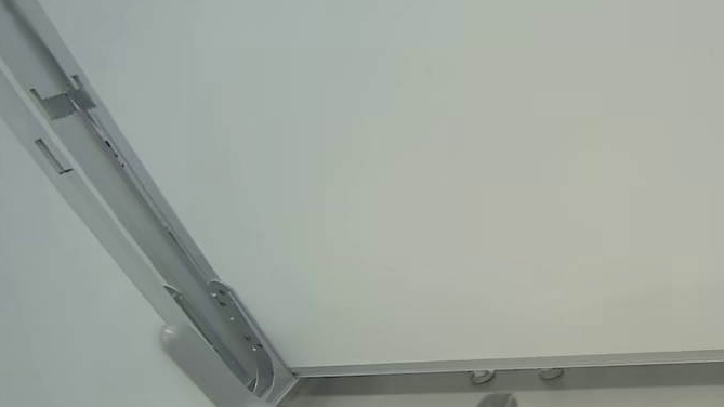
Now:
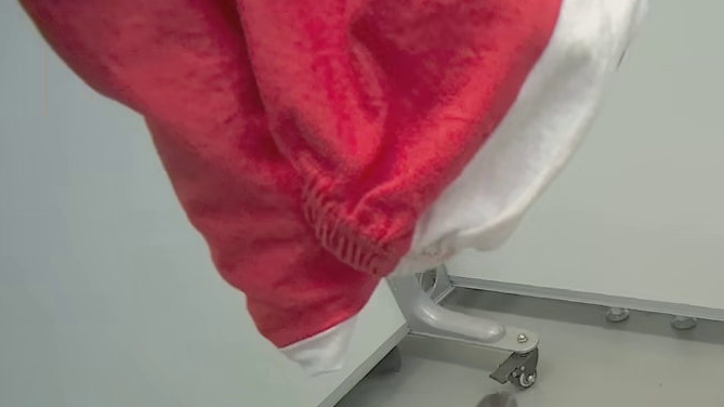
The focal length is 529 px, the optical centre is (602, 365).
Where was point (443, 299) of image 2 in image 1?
[283, 397]
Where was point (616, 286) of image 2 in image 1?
[467, 350]
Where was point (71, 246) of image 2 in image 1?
out of view
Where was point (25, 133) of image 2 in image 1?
out of view
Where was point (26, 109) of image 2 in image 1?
out of view
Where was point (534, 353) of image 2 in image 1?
out of view
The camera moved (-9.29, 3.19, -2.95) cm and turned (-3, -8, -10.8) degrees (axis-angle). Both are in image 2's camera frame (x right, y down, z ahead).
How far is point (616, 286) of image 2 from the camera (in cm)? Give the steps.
Same point in image 1: (467, 350)
Lens distortion: small
Corrected for the turn = (467, 350) rotated by (3, 8, 10.8) degrees = (550, 305)
Parallax in x = 550 − 616 = -66 px
Pixels from centre = 550 − 602 = -52 px
Depth = (focal length × move right − pixels from centre × move ahead) ÷ parallax = (529 × (-9.29) − (-52) × (-2.95)) ÷ (-66) = (-4914.41 − 153.4) ÷ (-66) = -5067.81 ÷ (-66) = 76.8 cm
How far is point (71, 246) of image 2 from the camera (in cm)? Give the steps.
Same point in image 1: out of view, so can't triangulate
Depth by eye ≈ 41.2 cm
